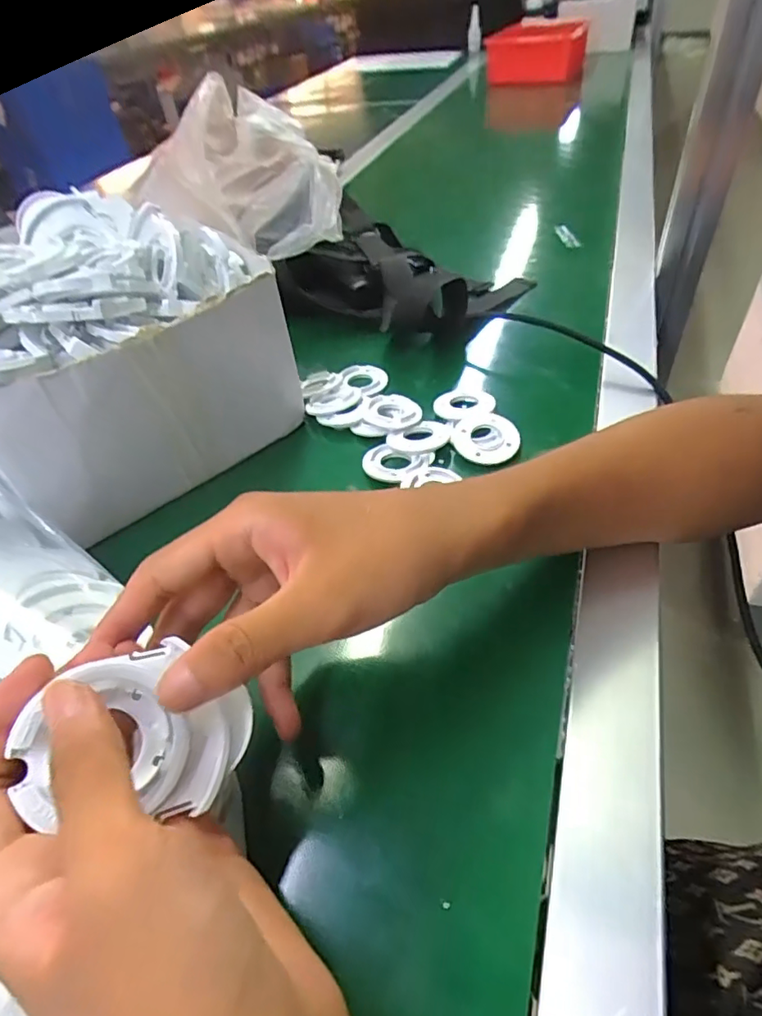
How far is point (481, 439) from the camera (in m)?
0.372
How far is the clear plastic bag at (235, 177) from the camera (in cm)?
45.9
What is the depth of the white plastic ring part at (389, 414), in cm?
40.4
